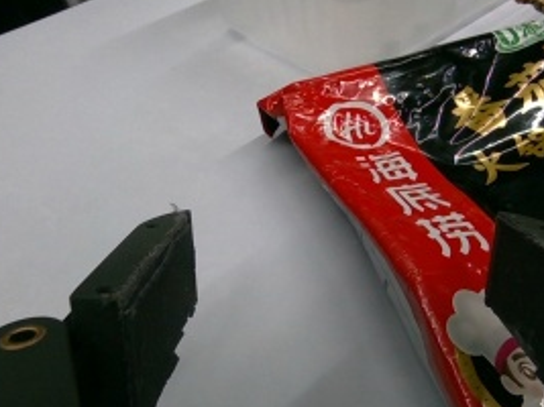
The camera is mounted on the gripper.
(1) Is point 135,377 more remote from the camera than point 257,192? Answer yes or no.
Solution: No
(2) depth from camera for point 306,277
Solution: About 16.0 cm
(3) How far away does point 341,324 sit from the point where this was shot?
Solution: About 14.5 cm
(4) Where along the depth axis is point 463,294, counting from the camera?
Solution: About 11.1 cm
(5) What distance separates point 534,233 from the camera?
Solution: About 7.8 cm
(6) Does point 255,88 sit beyond the 40 cm mark from the camera? Answer yes or no.
Solution: No
